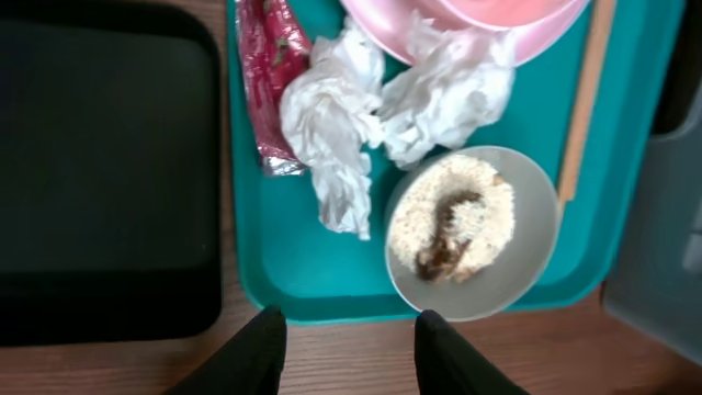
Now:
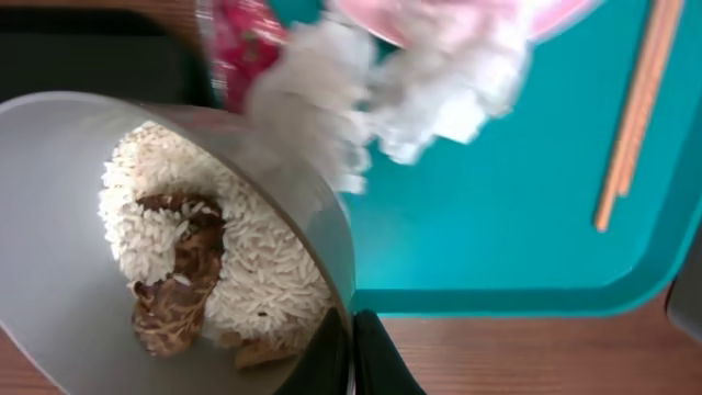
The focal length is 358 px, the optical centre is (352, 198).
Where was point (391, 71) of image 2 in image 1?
[399, 86]
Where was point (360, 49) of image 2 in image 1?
[375, 64]
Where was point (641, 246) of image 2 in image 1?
[582, 245]
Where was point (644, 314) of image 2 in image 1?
[586, 305]
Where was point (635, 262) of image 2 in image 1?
[579, 259]
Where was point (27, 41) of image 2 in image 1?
[23, 30]
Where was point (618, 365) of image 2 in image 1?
[568, 355]
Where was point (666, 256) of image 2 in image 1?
[602, 251]
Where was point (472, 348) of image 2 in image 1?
hidden
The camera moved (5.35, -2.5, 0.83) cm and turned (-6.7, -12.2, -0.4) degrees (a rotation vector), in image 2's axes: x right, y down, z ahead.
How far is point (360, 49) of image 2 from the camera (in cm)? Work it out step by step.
Same point in image 1: (375, 64)
Lens distortion: small
Without the rotation = (375, 64) rotated by (6.7, 12.2, 0.4) degrees = (459, 8)
Shift in x = 459 − 360 = 99 px
Pixels from centre = 459 − 352 = 107 px
Depth = (focal length × move right − pixels from centre × move ahead) ÷ shift = (358 × 5.35 − 107 × 0.83) ÷ 99 = (1915.3 − 88.81) ÷ 99 = 1826.49 ÷ 99 = 18.4 cm
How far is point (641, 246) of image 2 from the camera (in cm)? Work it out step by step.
Same point in image 1: (582, 245)
Lens distortion: small
Without the rotation = (582, 245) rotated by (6.7, 12.2, 0.4) degrees = (705, 210)
Shift in x = 705 − 641 = 64 px
Pixels from centre = 705 − 352 = 353 px
Depth = (focal length × move right − pixels from centre × move ahead) ÷ shift = (358 × 5.35 − 353 × 0.83) ÷ 64 = (1915.3 − 292.99) ÷ 64 = 1622.31 ÷ 64 = 25.3 cm
